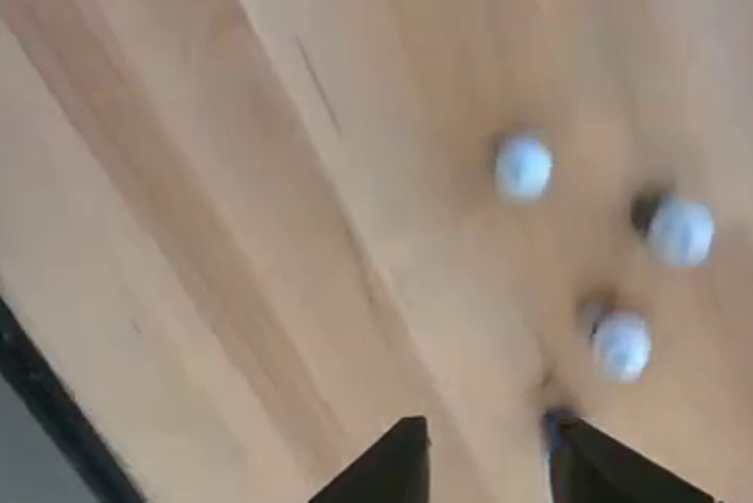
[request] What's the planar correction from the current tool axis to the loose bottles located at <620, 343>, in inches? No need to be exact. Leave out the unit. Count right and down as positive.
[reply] [+2, +1]
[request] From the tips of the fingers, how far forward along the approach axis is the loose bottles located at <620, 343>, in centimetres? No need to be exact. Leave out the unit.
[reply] 12
